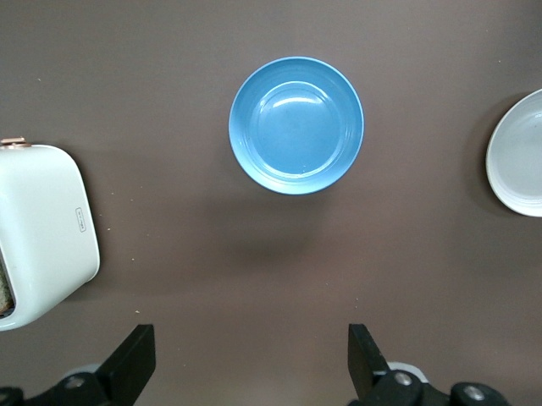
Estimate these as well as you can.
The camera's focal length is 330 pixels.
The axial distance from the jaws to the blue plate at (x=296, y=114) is 0.35 meters.
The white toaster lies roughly 0.39 meters from the fingertips.
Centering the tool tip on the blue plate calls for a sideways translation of 0.04 meters to the right.
